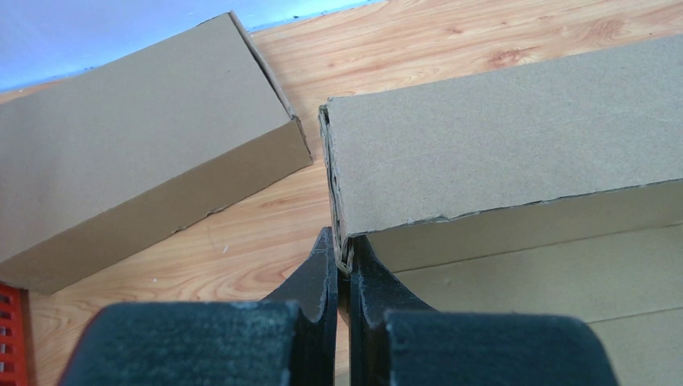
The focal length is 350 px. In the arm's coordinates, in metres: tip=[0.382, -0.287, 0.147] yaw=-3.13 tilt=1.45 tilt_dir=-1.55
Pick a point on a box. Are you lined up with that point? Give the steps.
Box: pixel (506, 169)
Where the gripper would land if lowered vertically: (344, 236)
Error right in the picture ≈ 0.058 m
Error up in the picture ≈ 0.003 m
Picture right, in the arm's axes = (cos(yaw), sin(yaw)) = (cos(-3.13), sin(-3.13)) = (-1.000, -0.012)
Picture up, in the arm's axes = (-sin(yaw), cos(yaw)) = (0.012, -1.000)
Move = error right · picture right + error up · picture up = 0.058 · (-1.000, -0.012) + 0.003 · (0.012, -1.000) = (-0.058, -0.004) m
Target = tip + move = (0.382, -0.287) + (-0.058, -0.004) = (0.324, -0.291) m
Length of the move = √((-0.058)² + (-0.004)²) = 0.058 m
Lined up (within 0.02 m)? 0.058 ≥ 0.02, so no
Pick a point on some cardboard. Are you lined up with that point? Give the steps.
Cardboard: pixel (138, 146)
Where the gripper would land if lowered vertically: (344, 236)
Error right in the picture ≈ -0.183 m
Error up in the picture ≈ 0.123 m
Picture right, in the arm's axes = (cos(yaw), sin(yaw)) = (cos(-3.13), sin(-3.13)) = (-1.000, -0.012)
Picture up, in the arm's axes = (-sin(yaw), cos(yaw)) = (0.012, -1.000)
Move = error right · picture right + error up · picture up = -0.183 · (-1.000, -0.012) + 0.123 · (0.012, -1.000) = (0.184, -0.121) m
Target = tip + move = (0.382, -0.287) + (0.184, -0.121) = (0.566, -0.408) m
Length of the move = √(0.184² + (-0.121)²) = 0.220 m
Lined up (within 0.02 m)? 0.220 ≥ 0.02, so no
